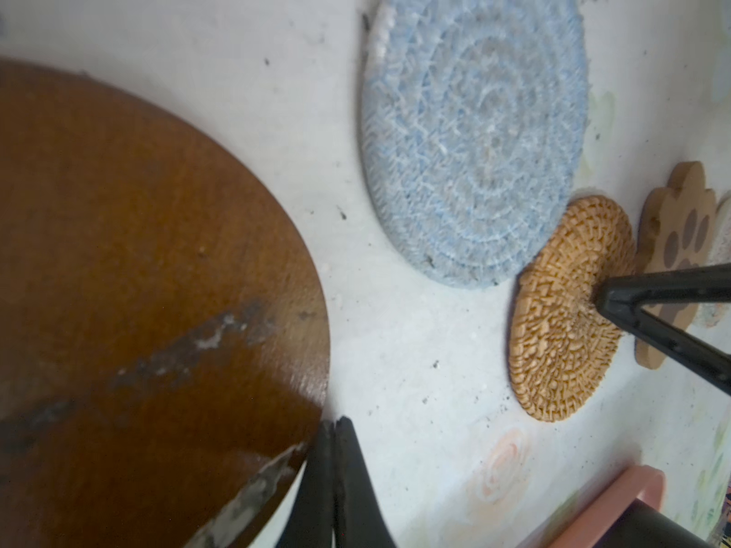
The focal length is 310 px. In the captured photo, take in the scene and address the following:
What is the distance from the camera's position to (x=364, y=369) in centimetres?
9.9

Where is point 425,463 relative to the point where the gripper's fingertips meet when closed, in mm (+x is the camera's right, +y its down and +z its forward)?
(33, 22, 31)

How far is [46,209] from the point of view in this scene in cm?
4.6

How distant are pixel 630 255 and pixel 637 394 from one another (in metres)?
0.120

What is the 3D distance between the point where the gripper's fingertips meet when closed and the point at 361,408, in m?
0.013

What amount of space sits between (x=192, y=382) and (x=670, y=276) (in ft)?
0.653

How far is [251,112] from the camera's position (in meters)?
0.068

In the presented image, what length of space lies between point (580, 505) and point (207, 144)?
11.49 inches

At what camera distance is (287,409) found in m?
0.077

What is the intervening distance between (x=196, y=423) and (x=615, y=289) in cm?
18.6

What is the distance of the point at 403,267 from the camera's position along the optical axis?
0.331ft

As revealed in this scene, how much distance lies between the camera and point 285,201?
0.249ft

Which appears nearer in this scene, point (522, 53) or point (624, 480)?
point (522, 53)

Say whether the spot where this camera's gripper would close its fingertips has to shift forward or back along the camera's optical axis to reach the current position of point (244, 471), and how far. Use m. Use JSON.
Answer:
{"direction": "back", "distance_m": 0.022}

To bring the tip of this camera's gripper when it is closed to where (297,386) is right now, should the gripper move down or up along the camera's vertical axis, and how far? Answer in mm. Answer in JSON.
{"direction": "up", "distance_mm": 21}

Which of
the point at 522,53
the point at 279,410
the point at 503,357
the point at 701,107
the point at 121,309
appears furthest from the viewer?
the point at 701,107

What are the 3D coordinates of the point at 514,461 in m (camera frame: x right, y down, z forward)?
(0.073, 0.088, 0.166)

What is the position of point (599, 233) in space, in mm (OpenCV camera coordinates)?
(111, -19, 159)

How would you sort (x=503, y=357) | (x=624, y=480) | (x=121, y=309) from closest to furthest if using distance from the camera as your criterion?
(x=121, y=309)
(x=503, y=357)
(x=624, y=480)

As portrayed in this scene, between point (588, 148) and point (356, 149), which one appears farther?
point (588, 148)

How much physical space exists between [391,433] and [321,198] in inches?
3.17

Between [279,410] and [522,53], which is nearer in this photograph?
[279,410]

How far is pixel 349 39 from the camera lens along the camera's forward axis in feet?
0.255

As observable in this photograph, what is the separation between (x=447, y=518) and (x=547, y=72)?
0.565ft

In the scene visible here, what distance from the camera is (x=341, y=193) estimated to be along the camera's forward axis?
84 mm

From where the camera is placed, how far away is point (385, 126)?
84mm

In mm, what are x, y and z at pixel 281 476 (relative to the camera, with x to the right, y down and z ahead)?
(-22, 49, 80)
